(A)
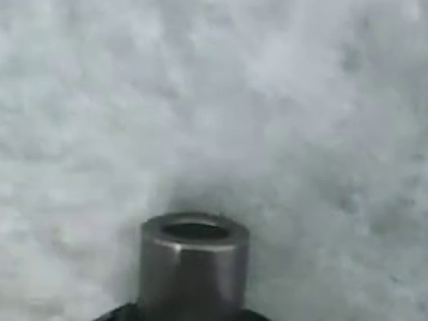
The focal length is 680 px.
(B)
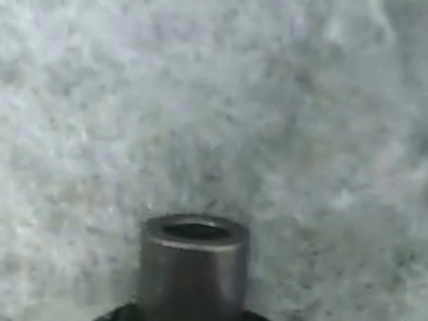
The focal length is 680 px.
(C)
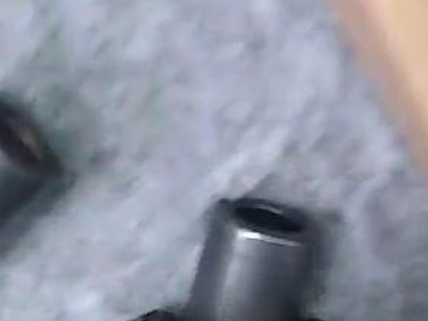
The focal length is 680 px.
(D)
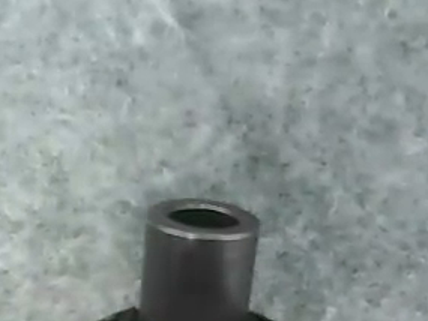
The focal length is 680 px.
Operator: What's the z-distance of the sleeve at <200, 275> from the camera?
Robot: Around 110 mm.
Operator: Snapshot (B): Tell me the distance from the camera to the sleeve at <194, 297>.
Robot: Looks like 110 mm.
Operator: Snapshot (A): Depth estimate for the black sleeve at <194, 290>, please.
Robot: Depth: 109 mm.
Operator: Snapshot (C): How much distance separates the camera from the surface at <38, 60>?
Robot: Approximately 108 mm.
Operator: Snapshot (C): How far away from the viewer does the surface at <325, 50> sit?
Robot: About 111 mm.
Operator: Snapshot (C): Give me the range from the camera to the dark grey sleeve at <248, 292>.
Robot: I'd estimate 105 mm.
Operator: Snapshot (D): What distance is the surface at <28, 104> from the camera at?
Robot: It's roughly 137 mm from the lens.
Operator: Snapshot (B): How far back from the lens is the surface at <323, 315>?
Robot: The depth is 126 mm.
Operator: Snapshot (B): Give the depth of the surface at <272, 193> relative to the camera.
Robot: That's 123 mm.
